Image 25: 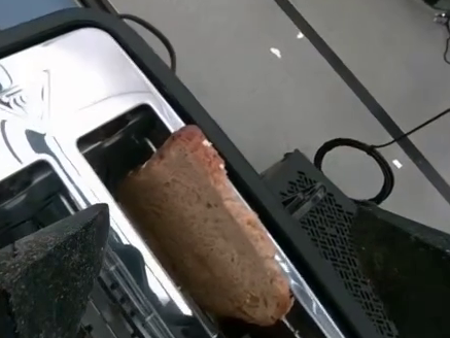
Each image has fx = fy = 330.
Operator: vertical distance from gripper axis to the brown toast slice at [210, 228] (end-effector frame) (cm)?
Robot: Down 1.1 centimeters
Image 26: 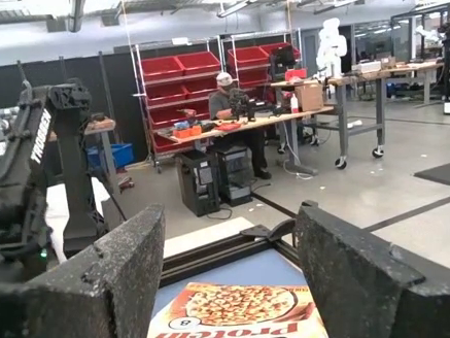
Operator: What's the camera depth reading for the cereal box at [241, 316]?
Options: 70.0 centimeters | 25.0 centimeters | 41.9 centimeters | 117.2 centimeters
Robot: 41.9 centimeters
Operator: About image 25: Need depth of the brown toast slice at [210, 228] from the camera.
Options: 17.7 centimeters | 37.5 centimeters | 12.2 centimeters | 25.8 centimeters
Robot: 12.2 centimeters
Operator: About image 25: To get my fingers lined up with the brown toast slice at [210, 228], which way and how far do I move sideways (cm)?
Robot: Left 0.5 centimeters
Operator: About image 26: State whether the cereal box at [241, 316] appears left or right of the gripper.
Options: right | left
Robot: right
